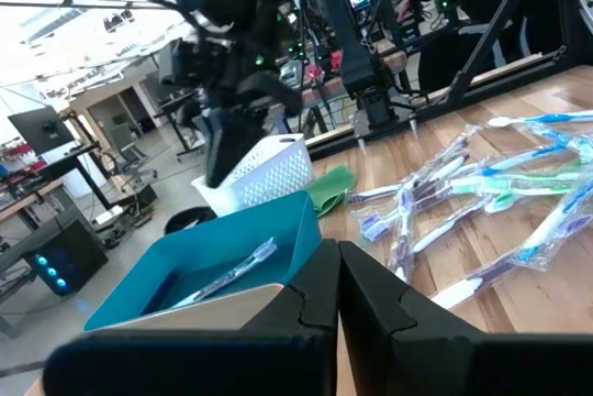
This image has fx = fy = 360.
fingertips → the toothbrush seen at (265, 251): 38.1 centimetres.
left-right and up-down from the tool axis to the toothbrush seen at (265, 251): Left 6.9 centimetres, then down 17.2 centimetres.
